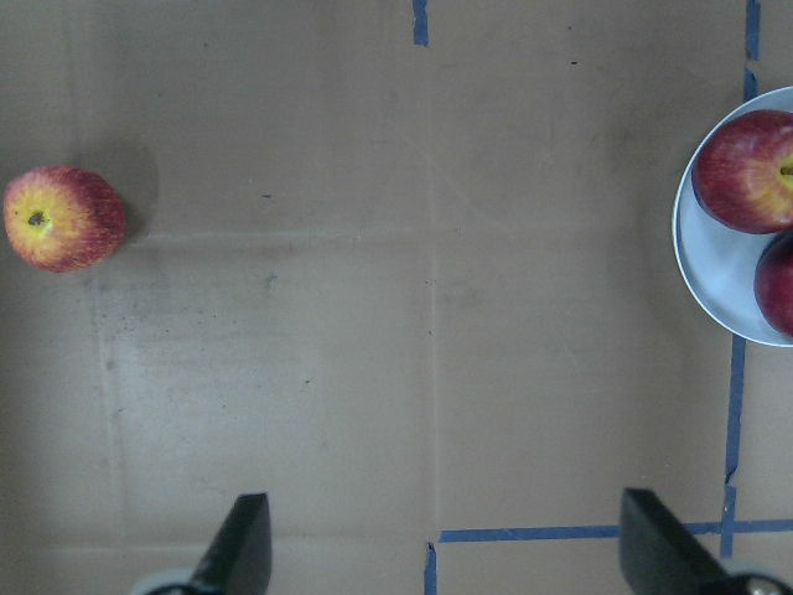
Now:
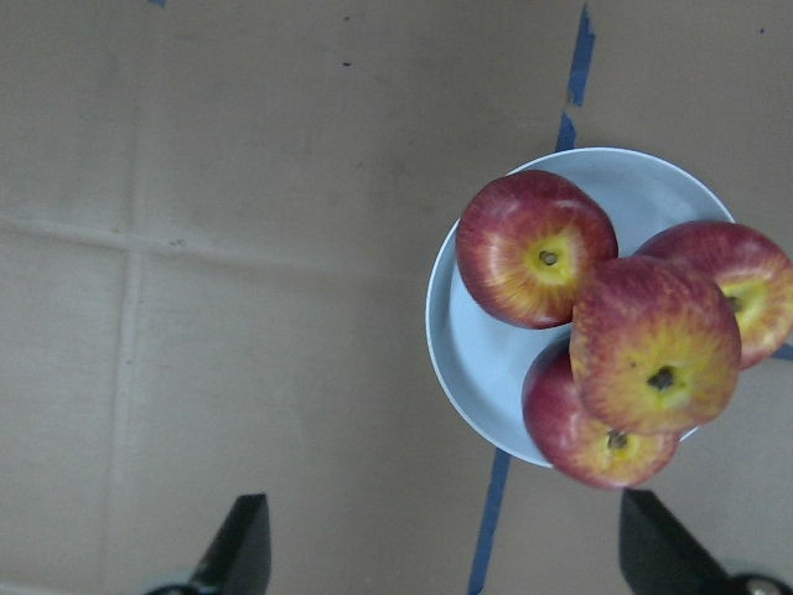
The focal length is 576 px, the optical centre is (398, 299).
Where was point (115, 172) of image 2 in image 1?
[404, 181]
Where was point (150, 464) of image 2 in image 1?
[457, 410]
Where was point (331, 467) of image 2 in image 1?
[602, 385]
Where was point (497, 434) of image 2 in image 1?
[741, 327]
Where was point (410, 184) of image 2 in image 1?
[635, 145]
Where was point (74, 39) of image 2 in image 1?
[361, 84]
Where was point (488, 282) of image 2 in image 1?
[749, 198]
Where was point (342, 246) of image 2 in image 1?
[588, 204]
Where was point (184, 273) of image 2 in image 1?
[466, 250]
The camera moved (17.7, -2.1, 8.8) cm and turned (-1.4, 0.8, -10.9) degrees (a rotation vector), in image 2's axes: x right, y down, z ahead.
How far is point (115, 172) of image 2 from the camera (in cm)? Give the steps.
In image 1: (404, 181)
Lens distortion: small
Without the rotation = (404, 181) rotated by (1.4, -0.8, 10.9) degrees = (420, 169)
Parallax in x = 420 - 115 = 305 px
Pixels from centre = 420 - 398 = 22 px
Depth = (focal length × move right - pixels from centre × move ahead) / parallax = (576 × 17.7 - 22 × 8.8) / 305 = (10195.2 - 193.6) / 305 = 10001.6 / 305 = 32.8 cm
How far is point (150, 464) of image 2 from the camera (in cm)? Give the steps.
In image 1: (457, 410)
Lens distortion: small
Without the rotation = (457, 410) rotated by (1.4, -0.8, 10.9) degrees = (428, 404)
Parallax in x = 428 - 150 = 278 px
Pixels from centre = 428 - 398 = 30 px
Depth = (focal length × move right - pixels from centre × move ahead) / parallax = (576 × 17.7 - 30 × 8.8) / 278 = (10195.2 - 264) / 278 = 9931.2 / 278 = 35.7 cm
